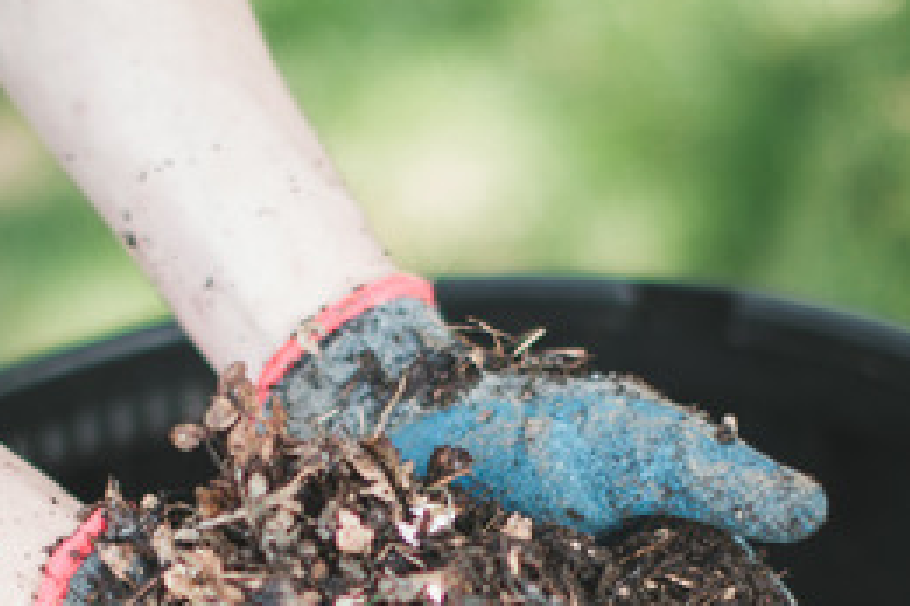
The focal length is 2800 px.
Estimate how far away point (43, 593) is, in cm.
91.2
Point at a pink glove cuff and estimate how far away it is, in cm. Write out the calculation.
Position in the image: (341, 320)
Edge pixels: (257, 380), (421, 278)
Size in the image = sqrt((421 - 257)^2 + (380 - 278)^2) = 193 px
Physical size: about 7.0 cm
Distance from the camera = focal length * physical size / size in the image = 2800 * 7.0 / 193 = 101.6 cm
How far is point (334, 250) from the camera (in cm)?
102.4
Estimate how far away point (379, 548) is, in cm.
91.7
